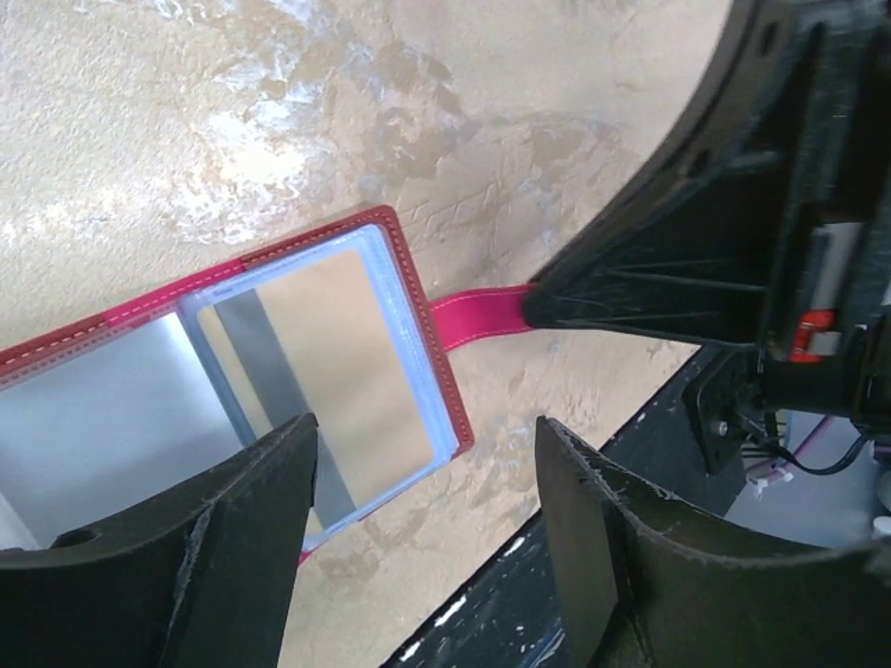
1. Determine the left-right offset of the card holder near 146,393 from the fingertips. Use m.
It's 0.074m to the left.
